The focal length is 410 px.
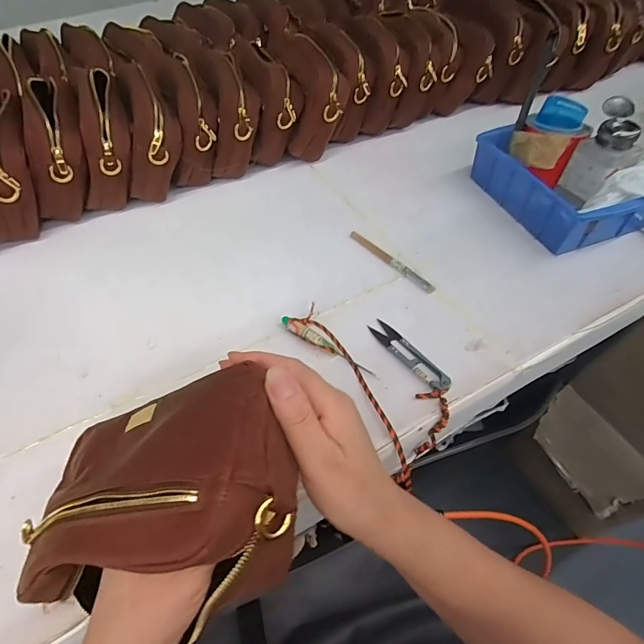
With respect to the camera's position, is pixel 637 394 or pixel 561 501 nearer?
pixel 637 394

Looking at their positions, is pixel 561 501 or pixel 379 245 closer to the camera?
pixel 379 245

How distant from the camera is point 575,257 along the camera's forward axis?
1.675 ft

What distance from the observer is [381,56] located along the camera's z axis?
0.596 m

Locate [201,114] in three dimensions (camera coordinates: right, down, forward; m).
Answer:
(-0.157, -0.269, 0.538)

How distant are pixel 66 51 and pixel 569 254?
0.826 metres

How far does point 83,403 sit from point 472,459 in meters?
1.113

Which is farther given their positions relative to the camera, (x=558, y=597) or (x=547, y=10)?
(x=547, y=10)

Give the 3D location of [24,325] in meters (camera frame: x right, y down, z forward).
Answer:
(-0.322, 0.003, 0.448)

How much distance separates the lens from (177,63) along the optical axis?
1.938ft

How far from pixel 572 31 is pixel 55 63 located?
81.1 centimetres

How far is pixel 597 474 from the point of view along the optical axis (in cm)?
78.3

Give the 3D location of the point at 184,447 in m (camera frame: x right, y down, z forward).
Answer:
(-0.073, 0.066, 0.219)

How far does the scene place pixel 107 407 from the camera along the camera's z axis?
38.9cm

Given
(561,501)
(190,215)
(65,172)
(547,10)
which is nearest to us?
(65,172)

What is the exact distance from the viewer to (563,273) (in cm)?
51.7

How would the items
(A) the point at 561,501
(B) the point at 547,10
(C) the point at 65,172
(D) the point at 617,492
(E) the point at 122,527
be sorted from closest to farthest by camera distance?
1. (E) the point at 122,527
2. (C) the point at 65,172
3. (B) the point at 547,10
4. (D) the point at 617,492
5. (A) the point at 561,501

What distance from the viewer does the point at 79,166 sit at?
50.8 cm

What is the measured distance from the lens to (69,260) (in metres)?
0.512

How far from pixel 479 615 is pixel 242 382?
0.680 ft

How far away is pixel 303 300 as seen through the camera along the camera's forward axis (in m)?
0.459

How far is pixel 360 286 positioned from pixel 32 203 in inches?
16.23

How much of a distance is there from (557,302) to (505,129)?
0.233m
